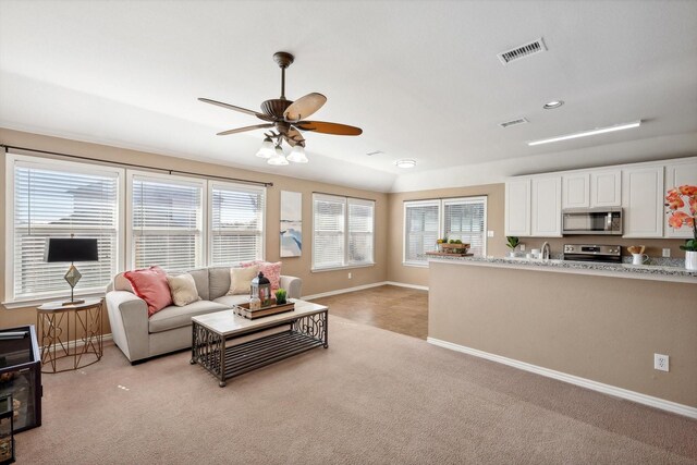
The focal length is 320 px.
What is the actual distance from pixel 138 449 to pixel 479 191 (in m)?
6.41

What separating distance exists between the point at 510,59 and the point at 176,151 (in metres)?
4.07

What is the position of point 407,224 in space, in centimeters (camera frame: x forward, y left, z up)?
(775, -146, 19)

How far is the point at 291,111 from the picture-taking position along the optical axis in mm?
2260

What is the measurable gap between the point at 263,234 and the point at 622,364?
4822 millimetres

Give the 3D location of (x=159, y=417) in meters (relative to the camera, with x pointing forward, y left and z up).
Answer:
(2.31, 1.38, -1.35)

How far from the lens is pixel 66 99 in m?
3.11

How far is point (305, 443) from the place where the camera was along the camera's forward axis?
2.05 meters

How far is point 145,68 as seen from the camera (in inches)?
104

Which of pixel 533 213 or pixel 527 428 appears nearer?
pixel 527 428

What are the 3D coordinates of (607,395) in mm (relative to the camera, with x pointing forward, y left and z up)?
(2676, -2189, -1383)

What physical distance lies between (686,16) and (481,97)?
1435 millimetres

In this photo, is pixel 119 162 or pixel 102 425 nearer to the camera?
pixel 102 425

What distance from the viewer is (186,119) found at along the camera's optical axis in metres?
3.86

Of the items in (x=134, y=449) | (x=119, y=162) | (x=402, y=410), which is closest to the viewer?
(x=134, y=449)

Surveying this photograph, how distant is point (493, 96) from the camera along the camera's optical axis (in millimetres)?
3135

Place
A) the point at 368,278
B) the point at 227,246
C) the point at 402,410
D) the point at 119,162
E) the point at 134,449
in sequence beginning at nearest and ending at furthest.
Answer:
the point at 134,449
the point at 402,410
the point at 119,162
the point at 227,246
the point at 368,278

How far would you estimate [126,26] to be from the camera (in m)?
2.09

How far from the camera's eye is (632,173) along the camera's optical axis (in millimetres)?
4570

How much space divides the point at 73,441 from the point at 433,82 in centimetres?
380

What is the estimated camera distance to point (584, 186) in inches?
196

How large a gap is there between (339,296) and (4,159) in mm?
5146

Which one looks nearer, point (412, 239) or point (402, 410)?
point (402, 410)
